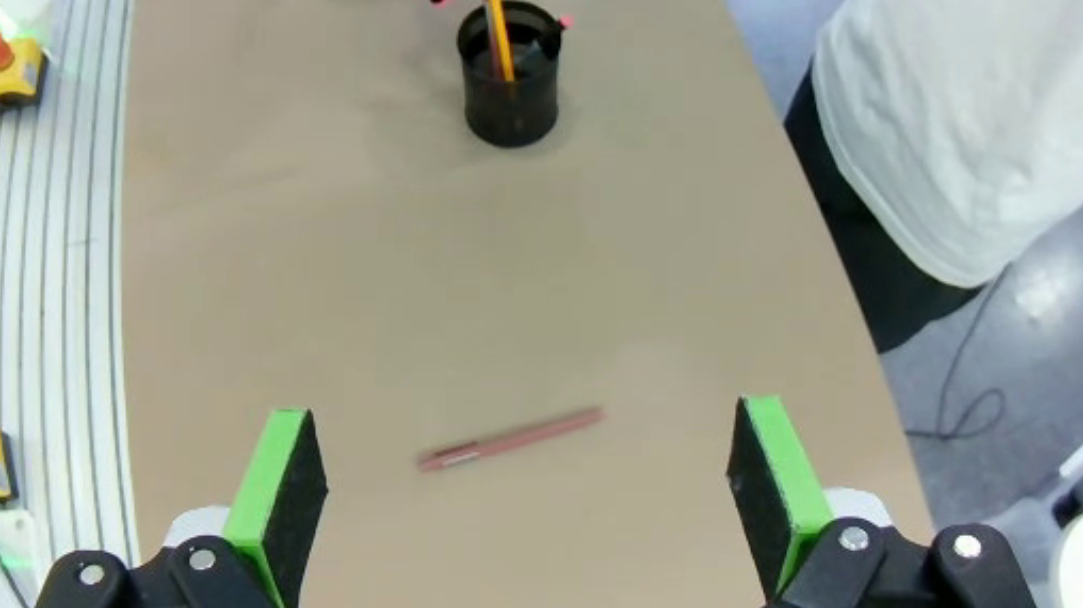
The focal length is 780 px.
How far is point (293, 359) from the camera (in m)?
0.580
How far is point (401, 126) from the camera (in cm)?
67.5
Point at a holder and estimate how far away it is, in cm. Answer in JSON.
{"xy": [519, 88], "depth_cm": 59.4}
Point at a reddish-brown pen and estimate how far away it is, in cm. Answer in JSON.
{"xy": [512, 440], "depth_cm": 54.8}
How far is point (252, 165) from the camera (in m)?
0.659
